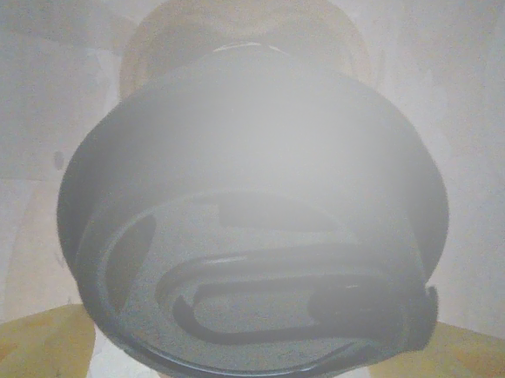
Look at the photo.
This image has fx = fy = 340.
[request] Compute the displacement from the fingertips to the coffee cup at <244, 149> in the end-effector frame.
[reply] 0.002 m to the right; 0.054 m up; 0.012 m back
